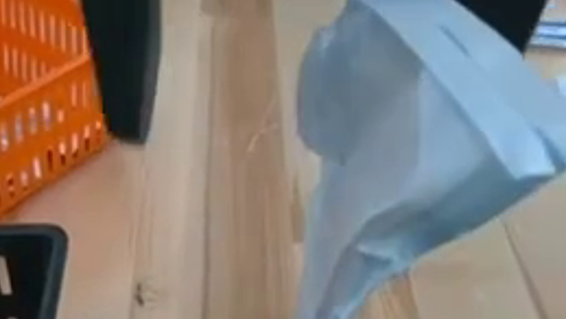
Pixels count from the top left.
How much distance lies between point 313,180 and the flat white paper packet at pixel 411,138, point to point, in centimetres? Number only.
24.3
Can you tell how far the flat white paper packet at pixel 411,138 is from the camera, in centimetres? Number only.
7.6
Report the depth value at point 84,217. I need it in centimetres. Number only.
29.1
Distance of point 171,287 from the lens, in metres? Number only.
0.263
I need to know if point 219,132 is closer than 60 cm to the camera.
Yes
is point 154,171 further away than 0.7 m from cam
No
